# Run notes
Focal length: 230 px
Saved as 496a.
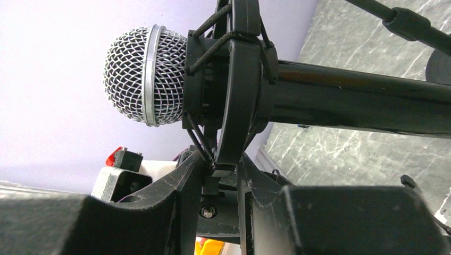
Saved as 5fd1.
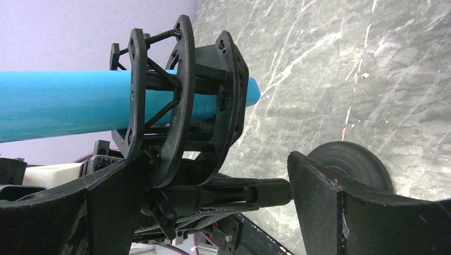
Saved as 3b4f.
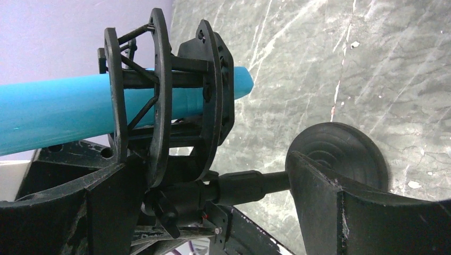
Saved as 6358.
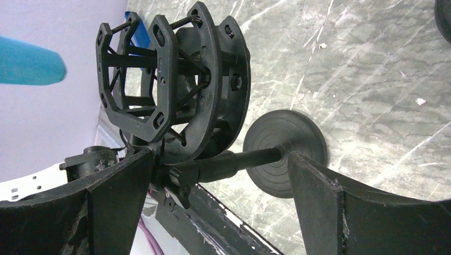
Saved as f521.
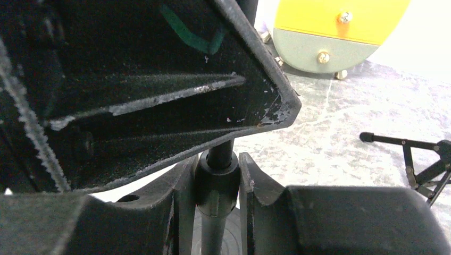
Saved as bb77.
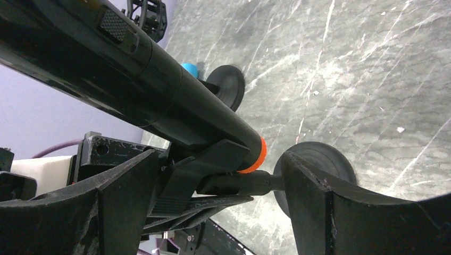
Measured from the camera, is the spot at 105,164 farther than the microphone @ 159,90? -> yes
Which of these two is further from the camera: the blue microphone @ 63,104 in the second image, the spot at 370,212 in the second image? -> the blue microphone @ 63,104 in the second image
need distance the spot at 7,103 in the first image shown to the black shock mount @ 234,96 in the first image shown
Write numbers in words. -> seven hundred seventy-seven millimetres
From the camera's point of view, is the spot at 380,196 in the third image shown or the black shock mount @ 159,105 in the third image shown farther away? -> the black shock mount @ 159,105 in the third image shown
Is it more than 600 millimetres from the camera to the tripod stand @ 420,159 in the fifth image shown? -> no
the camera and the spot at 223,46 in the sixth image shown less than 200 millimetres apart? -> no
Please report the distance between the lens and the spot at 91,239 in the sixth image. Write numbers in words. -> seventy-seven millimetres
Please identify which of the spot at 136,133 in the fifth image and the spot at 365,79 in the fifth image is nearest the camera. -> the spot at 136,133 in the fifth image
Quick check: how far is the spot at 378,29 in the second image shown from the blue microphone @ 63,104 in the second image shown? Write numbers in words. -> three hundred fourteen millimetres
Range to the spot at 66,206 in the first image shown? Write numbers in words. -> thirty-two millimetres
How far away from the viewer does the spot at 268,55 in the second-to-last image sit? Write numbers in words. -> sixty-five millimetres
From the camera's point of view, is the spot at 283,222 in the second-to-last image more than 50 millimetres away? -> no
